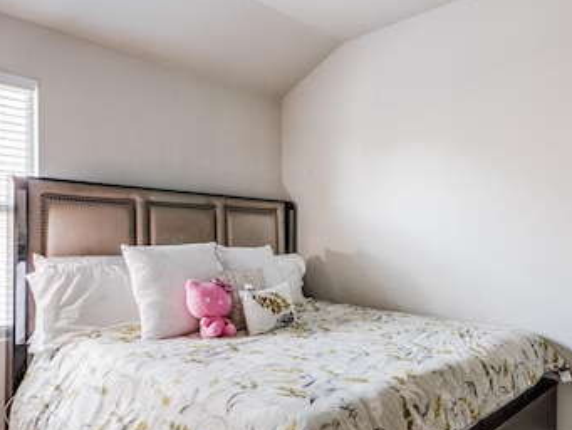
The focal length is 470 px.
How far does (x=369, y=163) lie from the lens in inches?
133

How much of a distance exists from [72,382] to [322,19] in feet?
8.68

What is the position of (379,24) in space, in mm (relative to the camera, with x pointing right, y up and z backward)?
(673, 1317, -3294)

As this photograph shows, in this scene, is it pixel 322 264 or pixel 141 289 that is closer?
pixel 141 289

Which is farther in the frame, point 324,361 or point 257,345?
point 257,345

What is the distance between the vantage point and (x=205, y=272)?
261 centimetres

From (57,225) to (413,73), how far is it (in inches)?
92.7

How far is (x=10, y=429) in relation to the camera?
2419mm

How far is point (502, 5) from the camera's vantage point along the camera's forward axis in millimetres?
2686

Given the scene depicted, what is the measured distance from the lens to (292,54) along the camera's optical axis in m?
3.61

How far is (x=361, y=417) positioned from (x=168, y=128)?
2.59m

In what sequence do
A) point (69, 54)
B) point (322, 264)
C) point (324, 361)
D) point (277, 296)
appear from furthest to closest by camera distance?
point (322, 264) → point (69, 54) → point (277, 296) → point (324, 361)

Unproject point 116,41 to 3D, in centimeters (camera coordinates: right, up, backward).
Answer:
(-101, 106, -312)

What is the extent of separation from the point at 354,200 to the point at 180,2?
1.68 metres

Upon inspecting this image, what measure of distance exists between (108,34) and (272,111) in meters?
1.39

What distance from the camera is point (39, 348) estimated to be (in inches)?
95.0

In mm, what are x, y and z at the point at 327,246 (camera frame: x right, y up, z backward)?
(347, -251, -3653)

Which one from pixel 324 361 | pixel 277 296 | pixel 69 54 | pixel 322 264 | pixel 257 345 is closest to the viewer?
pixel 324 361

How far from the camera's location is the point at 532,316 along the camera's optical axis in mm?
2460

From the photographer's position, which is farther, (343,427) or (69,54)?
(69,54)

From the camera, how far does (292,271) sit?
11.0 ft

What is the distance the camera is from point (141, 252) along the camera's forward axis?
2.51 m

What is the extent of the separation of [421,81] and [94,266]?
2276 millimetres
